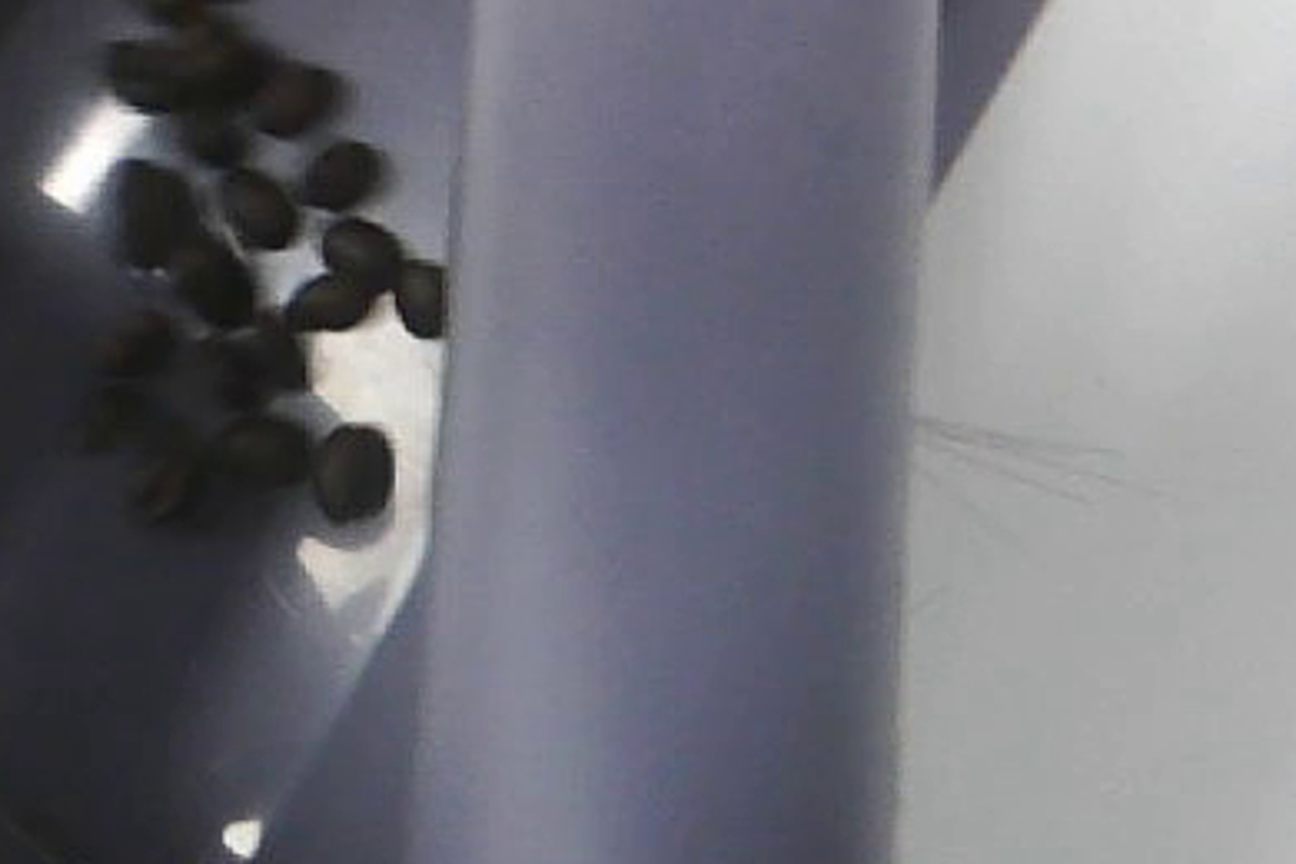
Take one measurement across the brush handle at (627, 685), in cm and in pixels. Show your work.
Real span ≈ 2.7 cm
Edge pixels: (427, 676), (891, 698)
Span in pixels = √((891 - 427)² + (698 - 676)²) = 465 px
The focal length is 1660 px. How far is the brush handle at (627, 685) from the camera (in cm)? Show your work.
Distance = focal length × real span / span in pixels = 1660 × 2.7 / 465 = 9.6 cm
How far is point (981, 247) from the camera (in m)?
0.180
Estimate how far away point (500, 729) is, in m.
0.095
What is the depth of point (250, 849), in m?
0.192
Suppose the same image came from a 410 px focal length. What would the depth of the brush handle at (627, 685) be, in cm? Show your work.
Distance = focal length × real span / span in pixels = 410 × 2.7 / 465 = 2.4 cm
